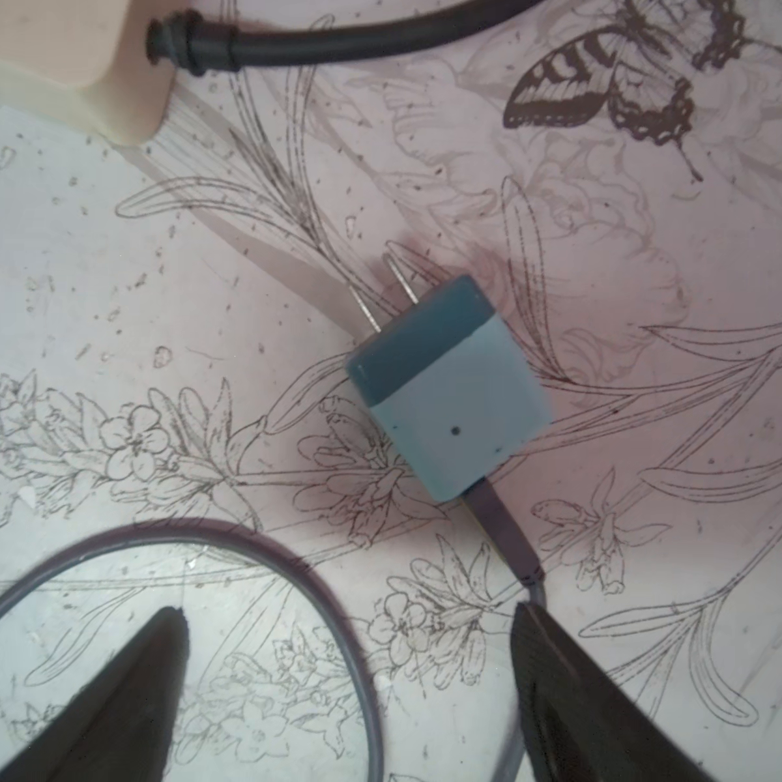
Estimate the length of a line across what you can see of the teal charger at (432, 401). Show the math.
True size ≈ 4.0 cm
Edges: (388, 434), (515, 342)
Apparent size = sqrt((515 - 388)^2 + (434 - 342)^2) = 157 px
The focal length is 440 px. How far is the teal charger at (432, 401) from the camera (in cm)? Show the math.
Depth = focal length * true size / apparent size = 440 * 4.0 / 157 = 11.2 cm
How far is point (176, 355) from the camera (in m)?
0.137
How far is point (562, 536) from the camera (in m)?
0.147
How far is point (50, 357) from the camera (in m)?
0.135
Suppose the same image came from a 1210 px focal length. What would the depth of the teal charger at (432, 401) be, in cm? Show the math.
Depth = focal length * true size / apparent size = 1210 * 4.0 / 157 = 30.8 cm
